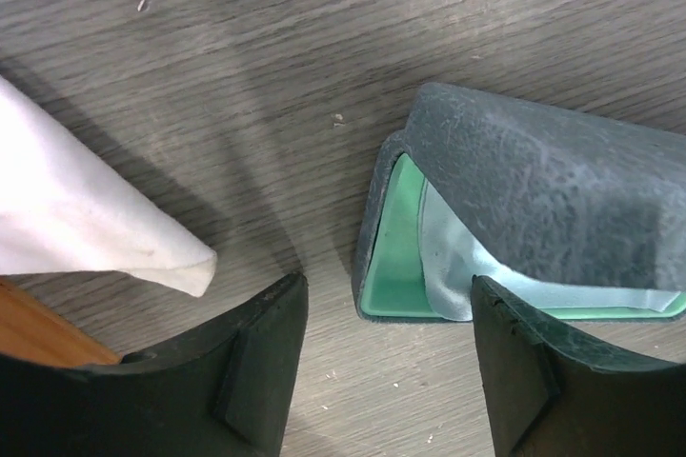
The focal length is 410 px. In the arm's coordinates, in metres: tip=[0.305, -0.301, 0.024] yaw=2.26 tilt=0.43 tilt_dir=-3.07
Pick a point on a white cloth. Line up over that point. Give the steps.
White cloth: pixel (75, 223)
Where the gripper would land: (385, 275)
Error right in the picture ≈ -0.086 m
Error up in the picture ≈ 0.039 m
Picture right, in the arm's axes = (cos(yaw), sin(yaw)) = (cos(2.26), sin(2.26)) = (-0.636, 0.772)
Picture up, in the arm's axes = (-sin(yaw), cos(yaw)) = (-0.772, -0.636)
Move = error right × picture right + error up × picture up = -0.086 × (-0.636, 0.772) + 0.039 × (-0.772, -0.636) = (0.025, -0.091) m
Goal = tip + move = (0.305, -0.301) + (0.025, -0.091) = (0.330, -0.392) m
Distance to move = √(0.025² + (-0.091)²) = 0.094 m
Already lined up (within 0.02 m)? 0.094 ≥ 0.02, so no
